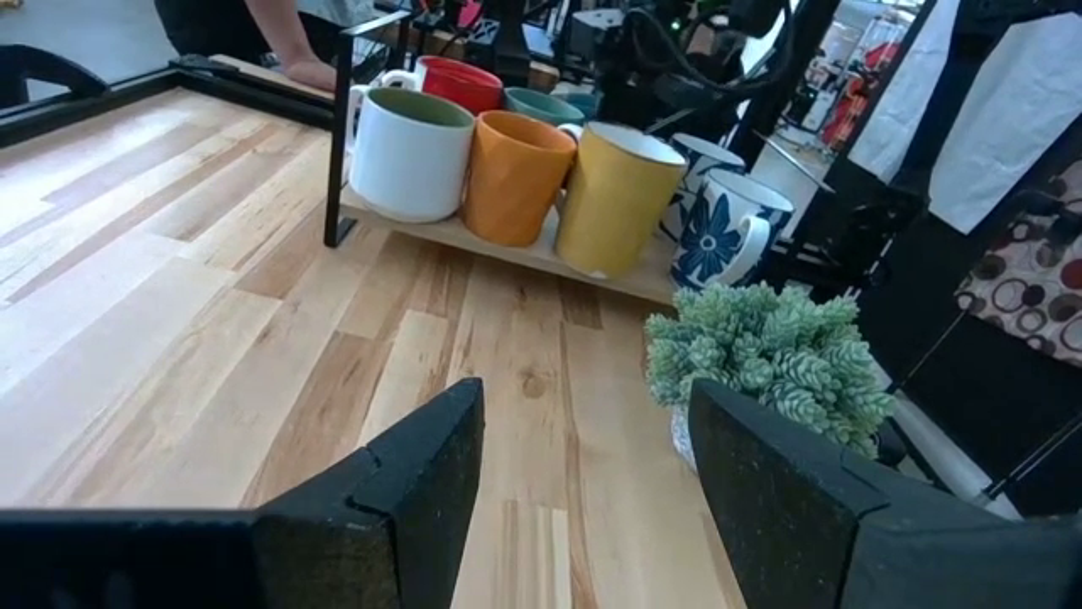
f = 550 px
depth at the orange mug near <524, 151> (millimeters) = 441
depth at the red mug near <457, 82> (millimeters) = 539
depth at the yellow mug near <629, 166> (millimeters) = 450
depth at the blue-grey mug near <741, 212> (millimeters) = 472
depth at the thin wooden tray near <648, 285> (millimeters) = 526
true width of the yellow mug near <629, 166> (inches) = 4
